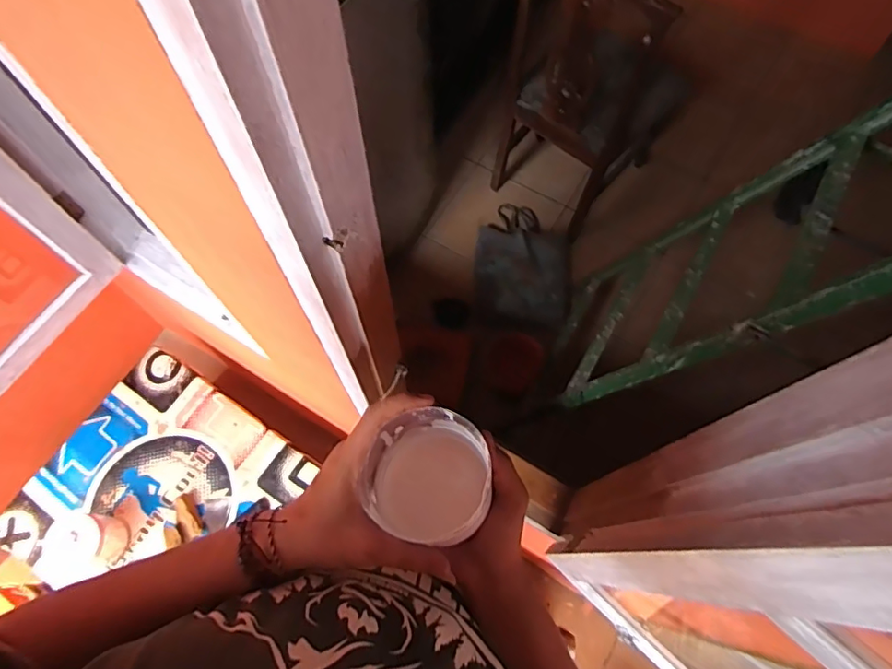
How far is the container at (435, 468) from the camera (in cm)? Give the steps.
Endpoints: (427, 406), (427, 546)
True size ~ 10.5 cm
Size in pixels = 546 - 406 = 140 px
Focal length ~ 540 px
Depth = focal length * true size / size in pixels = 540 * 10.5 / 140 = 40.5 cm
